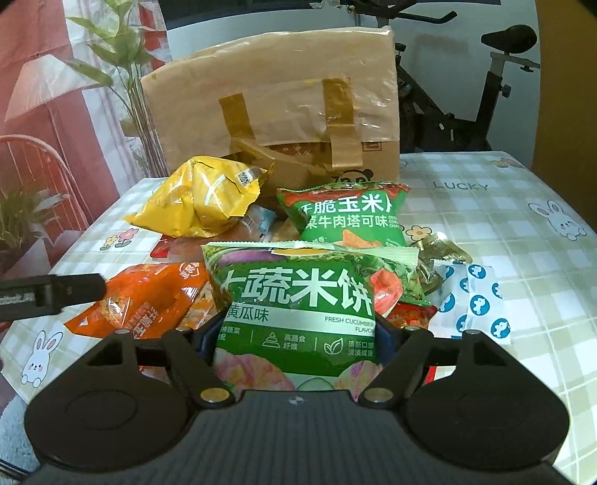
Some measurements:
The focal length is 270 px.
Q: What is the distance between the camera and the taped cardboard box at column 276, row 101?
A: 253 millimeters
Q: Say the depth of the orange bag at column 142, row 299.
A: 202 millimeters
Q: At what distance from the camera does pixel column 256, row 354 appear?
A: 96 millimeters
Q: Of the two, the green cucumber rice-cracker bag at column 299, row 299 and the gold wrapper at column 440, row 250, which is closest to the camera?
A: The green cucumber rice-cracker bag
